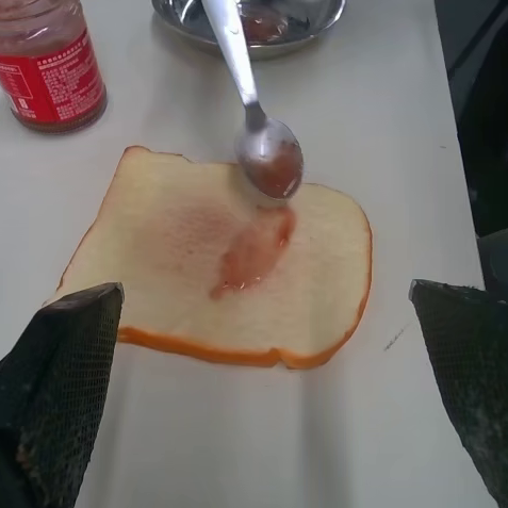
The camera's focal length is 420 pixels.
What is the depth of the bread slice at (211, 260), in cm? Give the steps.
Real span ~ 12.9 cm
Opposite edges: (88, 232), (366, 297)
Span in pixels = sqrt((366 - 88)**2 + (297 - 232)**2) = 285 px
Depth = focal length * real span / span in pixels = 420 * 12.9 / 285 = 19.0 cm
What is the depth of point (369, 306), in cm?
18.8
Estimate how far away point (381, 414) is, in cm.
16.2
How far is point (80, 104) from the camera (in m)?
0.241
